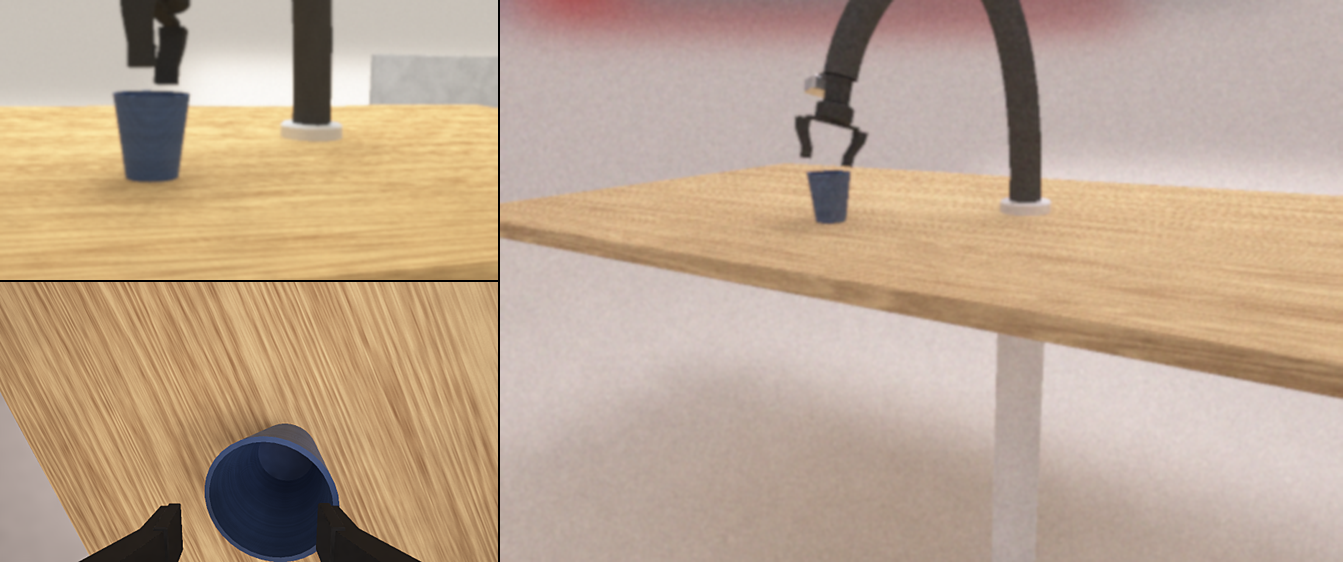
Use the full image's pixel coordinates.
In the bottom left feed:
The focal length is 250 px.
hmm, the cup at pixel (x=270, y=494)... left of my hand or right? Right, that's it.
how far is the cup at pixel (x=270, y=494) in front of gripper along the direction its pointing 7.1 centimeters forward.
